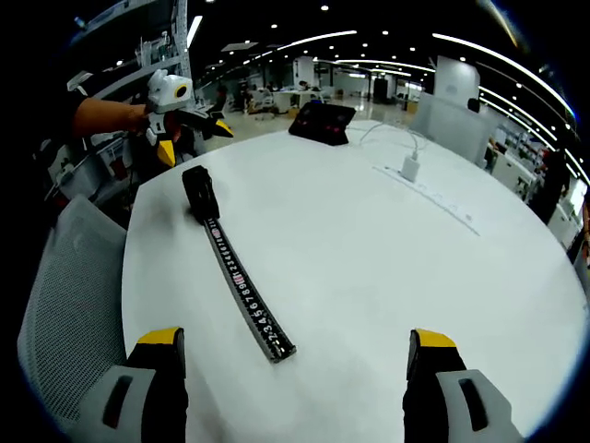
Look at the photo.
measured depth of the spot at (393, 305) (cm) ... 19
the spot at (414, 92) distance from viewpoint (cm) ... 332
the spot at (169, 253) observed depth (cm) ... 26
